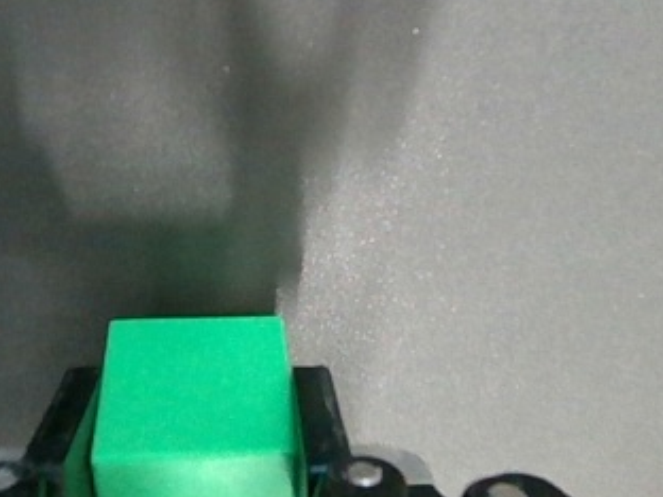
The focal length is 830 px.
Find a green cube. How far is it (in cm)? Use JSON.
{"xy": [190, 449], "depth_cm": 13.3}
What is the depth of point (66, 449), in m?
0.129
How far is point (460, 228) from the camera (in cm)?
16.4
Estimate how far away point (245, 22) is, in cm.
14.3
